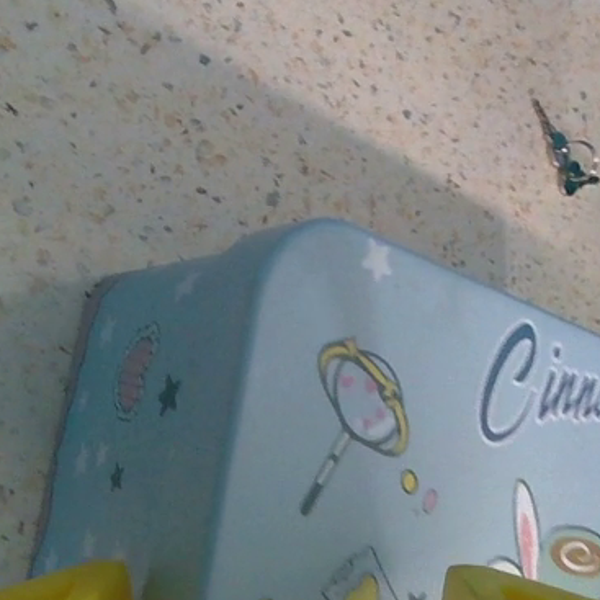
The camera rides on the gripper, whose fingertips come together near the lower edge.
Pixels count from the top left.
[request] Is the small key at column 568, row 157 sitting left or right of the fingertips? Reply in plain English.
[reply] Horizontally, the small key at column 568, row 157 is offset from the gripper to the right.
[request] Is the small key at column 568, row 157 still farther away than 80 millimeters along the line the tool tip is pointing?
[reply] Yes.
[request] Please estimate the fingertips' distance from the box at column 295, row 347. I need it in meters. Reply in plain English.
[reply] From the end effector fingertips to the box at column 295, row 347 it is 0.037 meters.
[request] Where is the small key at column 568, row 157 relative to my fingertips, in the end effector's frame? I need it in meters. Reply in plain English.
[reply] The hand-frame displacement from the fingertips to the small key at column 568, row 157 is 0.114 meters right, 0.030 meters up and 0.204 meters forward.
